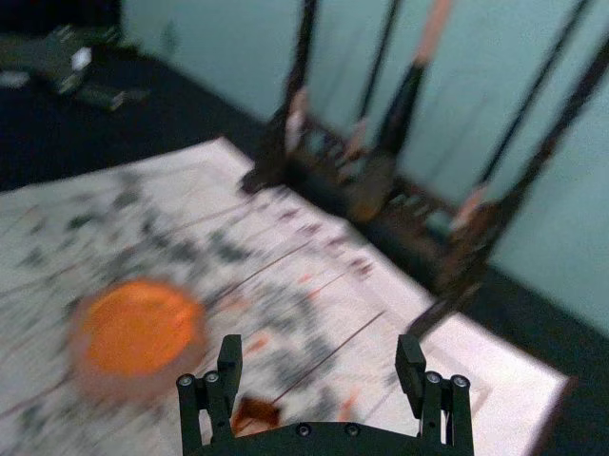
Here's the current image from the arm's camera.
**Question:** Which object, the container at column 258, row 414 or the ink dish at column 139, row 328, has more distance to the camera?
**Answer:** ink dish

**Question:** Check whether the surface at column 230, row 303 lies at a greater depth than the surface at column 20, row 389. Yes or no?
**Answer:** Yes

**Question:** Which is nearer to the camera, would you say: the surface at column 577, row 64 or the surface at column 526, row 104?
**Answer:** surface at column 526, row 104

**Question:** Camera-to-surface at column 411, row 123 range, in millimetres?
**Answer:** 293

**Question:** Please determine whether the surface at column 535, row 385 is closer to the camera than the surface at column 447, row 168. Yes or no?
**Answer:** Yes

